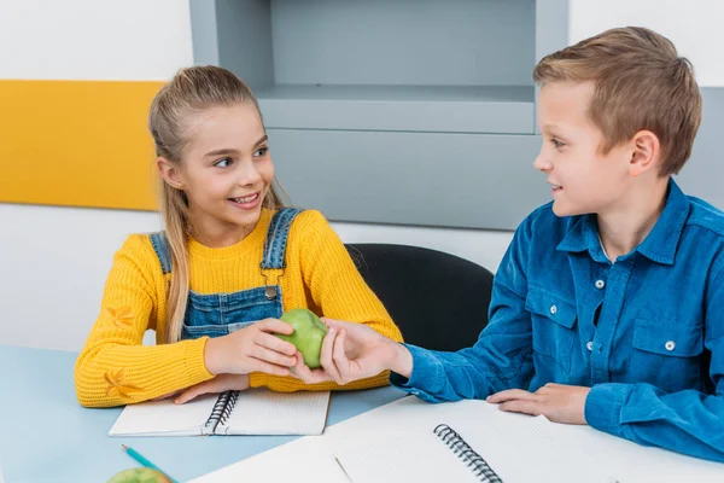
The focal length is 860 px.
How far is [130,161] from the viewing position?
2496 millimetres

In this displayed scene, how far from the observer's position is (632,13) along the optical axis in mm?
1883

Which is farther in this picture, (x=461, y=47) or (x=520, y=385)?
(x=461, y=47)

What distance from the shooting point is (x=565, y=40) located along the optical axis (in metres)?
1.93

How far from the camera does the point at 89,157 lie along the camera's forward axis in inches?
101

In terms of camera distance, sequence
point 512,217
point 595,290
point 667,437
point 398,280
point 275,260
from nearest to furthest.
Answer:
point 667,437
point 595,290
point 275,260
point 398,280
point 512,217

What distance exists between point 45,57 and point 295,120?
828 mm

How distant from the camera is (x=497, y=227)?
212 centimetres

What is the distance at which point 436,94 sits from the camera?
2.19 metres

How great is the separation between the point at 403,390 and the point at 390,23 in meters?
1.38

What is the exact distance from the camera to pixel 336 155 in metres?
2.23

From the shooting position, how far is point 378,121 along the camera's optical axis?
2150 millimetres

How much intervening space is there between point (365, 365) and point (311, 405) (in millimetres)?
97

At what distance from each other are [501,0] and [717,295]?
4.16 ft

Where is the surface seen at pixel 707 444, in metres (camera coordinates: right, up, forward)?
(0.41, -0.24, 1.02)

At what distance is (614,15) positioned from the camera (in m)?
1.89

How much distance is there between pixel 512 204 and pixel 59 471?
4.30ft

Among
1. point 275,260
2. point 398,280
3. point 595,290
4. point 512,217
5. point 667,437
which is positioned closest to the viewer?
point 667,437

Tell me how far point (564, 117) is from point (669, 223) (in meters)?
0.21

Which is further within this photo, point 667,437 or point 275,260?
point 275,260

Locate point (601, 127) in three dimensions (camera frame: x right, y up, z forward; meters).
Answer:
(0.33, 0.16, 1.19)

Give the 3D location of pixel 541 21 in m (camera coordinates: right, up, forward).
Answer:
(0.40, 0.50, 1.93)
